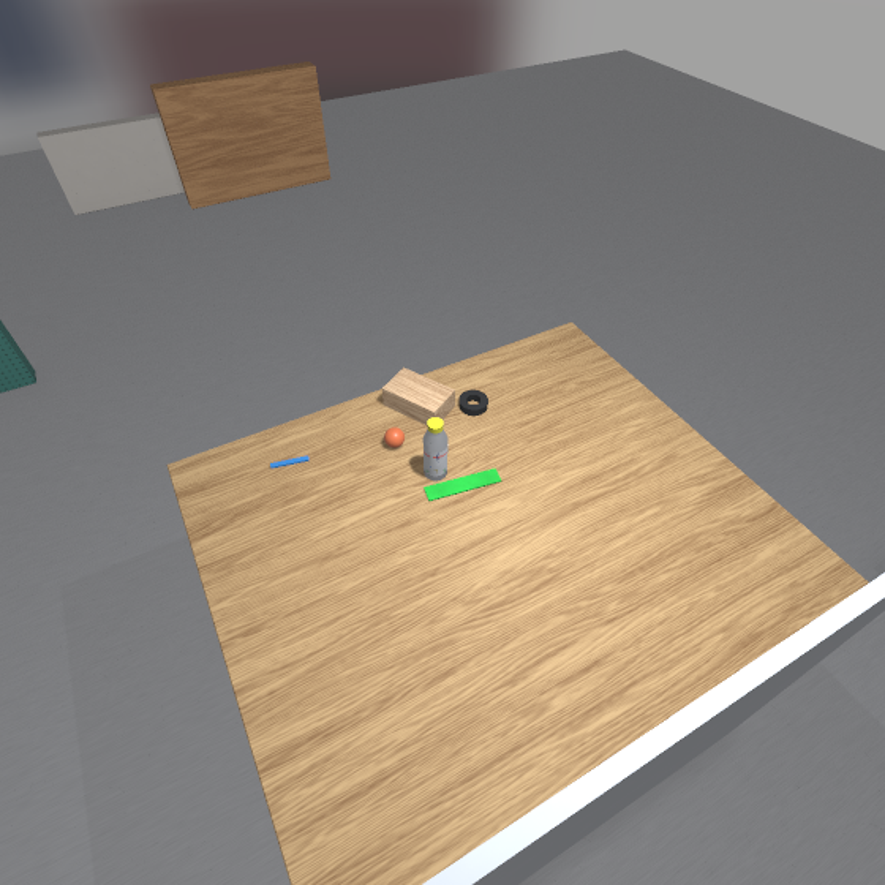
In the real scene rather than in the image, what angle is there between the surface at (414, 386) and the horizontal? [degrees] 0
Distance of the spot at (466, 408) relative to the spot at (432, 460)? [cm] 20.4
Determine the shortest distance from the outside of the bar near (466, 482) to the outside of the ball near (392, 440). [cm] 11.1
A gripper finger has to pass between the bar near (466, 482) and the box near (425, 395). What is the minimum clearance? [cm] 14.4
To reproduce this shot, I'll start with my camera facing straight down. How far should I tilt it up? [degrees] 42
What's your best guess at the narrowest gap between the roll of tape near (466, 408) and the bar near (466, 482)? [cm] 15.5
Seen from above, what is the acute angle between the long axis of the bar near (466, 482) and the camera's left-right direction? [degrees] 19
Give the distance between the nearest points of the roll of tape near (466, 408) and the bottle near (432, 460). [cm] 15.2
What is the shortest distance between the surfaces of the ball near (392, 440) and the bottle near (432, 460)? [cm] 6.8
